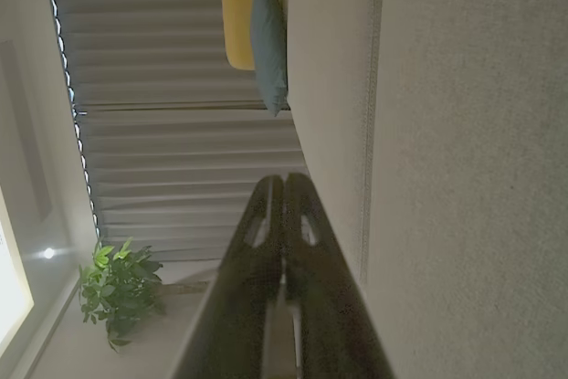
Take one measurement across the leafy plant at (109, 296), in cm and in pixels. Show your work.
Real size ~ 61.8 cm
Endpoints: (79, 299), (158, 292)
Size in pixels = sqrt((158 - 79)**2 + (299 - 292)**2) = 79 px
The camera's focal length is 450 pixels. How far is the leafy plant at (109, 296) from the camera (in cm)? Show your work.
Distance = focal length * real size / size in pixels = 450 * 61.8 / 79 = 352.0 cm
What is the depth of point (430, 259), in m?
0.283
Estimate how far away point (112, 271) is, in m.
3.651
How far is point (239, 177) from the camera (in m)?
4.246
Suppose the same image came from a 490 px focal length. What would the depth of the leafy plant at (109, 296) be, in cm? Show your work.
Distance = focal length * real size / size in pixels = 490 * 61.8 / 79 = 383.3 cm
